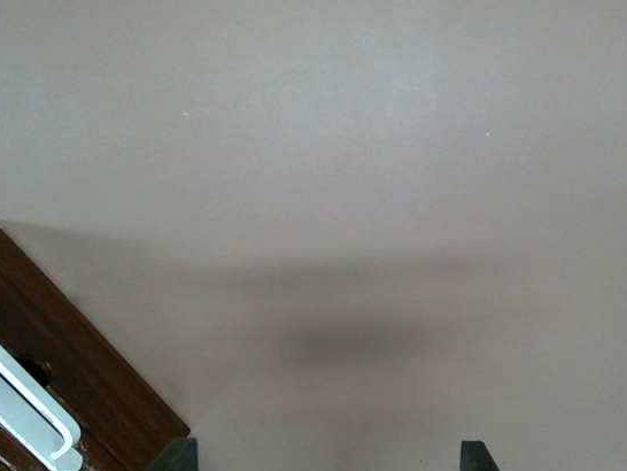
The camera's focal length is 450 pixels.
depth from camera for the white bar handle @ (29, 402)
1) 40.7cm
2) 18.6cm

1)

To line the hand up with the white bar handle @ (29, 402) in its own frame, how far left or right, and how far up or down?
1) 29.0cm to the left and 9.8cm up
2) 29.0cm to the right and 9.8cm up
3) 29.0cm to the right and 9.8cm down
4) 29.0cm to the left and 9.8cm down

4)

